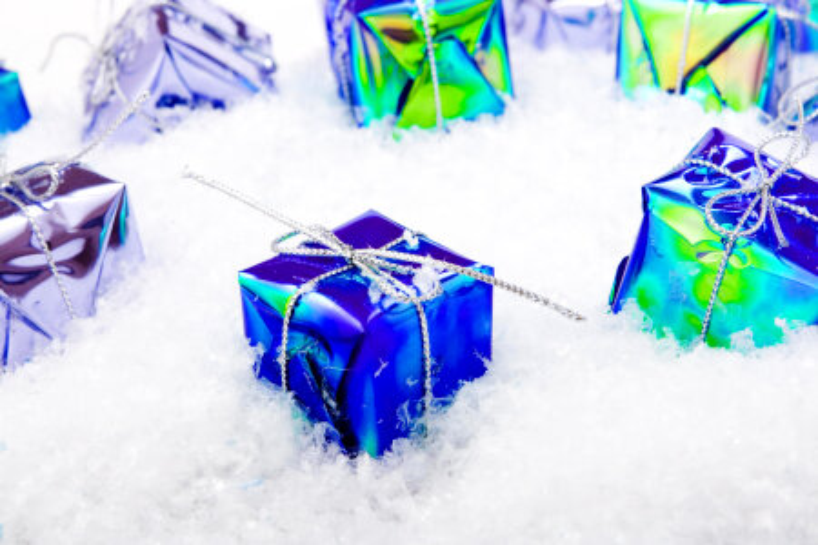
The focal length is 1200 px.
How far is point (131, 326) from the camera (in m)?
0.15
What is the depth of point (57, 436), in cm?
13.2
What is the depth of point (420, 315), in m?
0.13
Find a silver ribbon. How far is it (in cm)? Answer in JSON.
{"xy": [373, 271], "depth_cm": 13.0}
